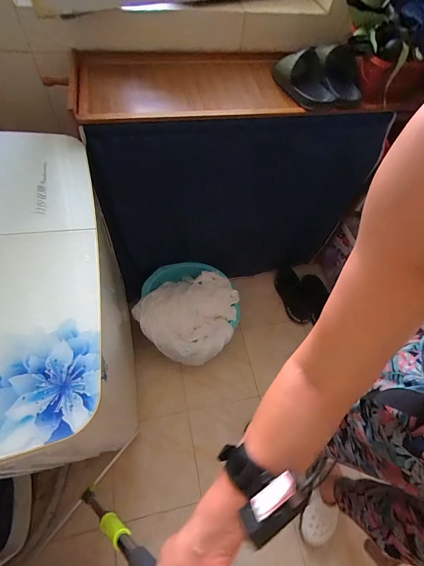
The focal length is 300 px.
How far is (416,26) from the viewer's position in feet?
2.489

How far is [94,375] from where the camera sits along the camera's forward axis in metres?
0.480

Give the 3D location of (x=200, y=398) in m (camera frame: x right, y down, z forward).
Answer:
(-0.048, 0.486, 1.248)

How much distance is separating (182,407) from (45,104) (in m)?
1.299

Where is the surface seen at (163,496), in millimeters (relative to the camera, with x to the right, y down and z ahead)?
(-174, 769, 1068)

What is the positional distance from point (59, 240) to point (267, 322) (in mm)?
1044

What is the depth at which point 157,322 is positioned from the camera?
1102 mm

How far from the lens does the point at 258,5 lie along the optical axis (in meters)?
0.904

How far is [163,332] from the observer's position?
1117mm

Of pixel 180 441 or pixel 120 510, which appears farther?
pixel 180 441

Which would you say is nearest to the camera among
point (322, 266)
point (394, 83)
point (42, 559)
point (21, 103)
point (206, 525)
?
point (206, 525)

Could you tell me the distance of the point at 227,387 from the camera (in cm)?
127.5

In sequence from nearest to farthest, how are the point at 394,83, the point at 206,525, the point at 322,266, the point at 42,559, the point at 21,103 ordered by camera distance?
the point at 206,525 < the point at 394,83 < the point at 42,559 < the point at 21,103 < the point at 322,266

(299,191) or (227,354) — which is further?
(227,354)

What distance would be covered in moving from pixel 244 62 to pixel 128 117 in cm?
48.6

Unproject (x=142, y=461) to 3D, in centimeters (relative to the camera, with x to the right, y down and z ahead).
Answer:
(-26.3, 67.1, 111.9)

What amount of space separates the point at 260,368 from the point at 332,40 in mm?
1229

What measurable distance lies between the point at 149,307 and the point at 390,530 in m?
0.903

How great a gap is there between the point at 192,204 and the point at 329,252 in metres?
0.812

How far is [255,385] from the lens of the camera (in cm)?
129.2

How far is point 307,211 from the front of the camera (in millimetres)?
1133

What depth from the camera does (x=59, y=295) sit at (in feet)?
2.182

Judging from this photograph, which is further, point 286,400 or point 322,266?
point 322,266
